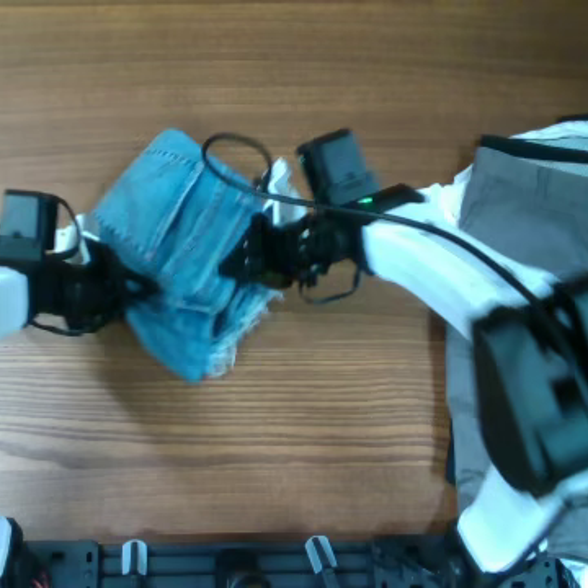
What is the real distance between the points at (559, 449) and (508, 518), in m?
0.140
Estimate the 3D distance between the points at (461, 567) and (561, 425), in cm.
28.0
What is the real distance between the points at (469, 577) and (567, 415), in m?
0.290
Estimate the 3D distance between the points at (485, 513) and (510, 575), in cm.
9.8
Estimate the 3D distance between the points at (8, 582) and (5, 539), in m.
0.044
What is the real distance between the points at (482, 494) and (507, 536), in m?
0.037
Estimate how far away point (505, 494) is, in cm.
57.3
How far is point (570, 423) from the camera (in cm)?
47.7
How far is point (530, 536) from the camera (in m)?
0.597
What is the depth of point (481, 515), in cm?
64.2
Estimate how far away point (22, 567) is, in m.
0.702
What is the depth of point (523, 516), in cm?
56.1
